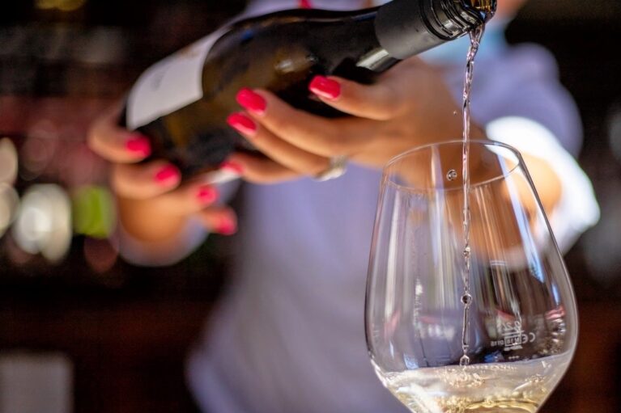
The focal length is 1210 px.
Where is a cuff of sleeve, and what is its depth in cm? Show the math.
Position in the image: (565, 169)
Opposite edges: (513, 117), (588, 227)
Size in the image = √((588 − 513)² + (227 − 117)²) = 133 px
Actual size ≈ 11.1 cm
Distance = focal length × actual size / size in the image = 1210 × 11.1 / 133 = 101.0 cm
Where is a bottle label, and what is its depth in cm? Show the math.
Position in the image: (170, 83)
Opposite edges: (126, 124), (228, 28)
Size in the image = √((228 − 126)² + (124 − 28)²) = 140 px
Actual size ≈ 8.1 cm
Distance = focal length × actual size / size in the image = 1210 × 8.1 / 140 = 70.0 cm
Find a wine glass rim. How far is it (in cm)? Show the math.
Position in the image: (460, 141)
Opposite edges: (385, 164), (521, 158)
Size in the image = √((521 − 385)² + (164 − 158)²) = 136 px
Actual size ≈ 6.1 cm
Distance = focal length × actual size / size in the image = 1210 × 6.1 / 136 = 54.3 cm
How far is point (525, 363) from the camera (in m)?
0.519
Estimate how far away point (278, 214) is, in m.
1.354
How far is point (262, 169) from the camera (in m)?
0.714
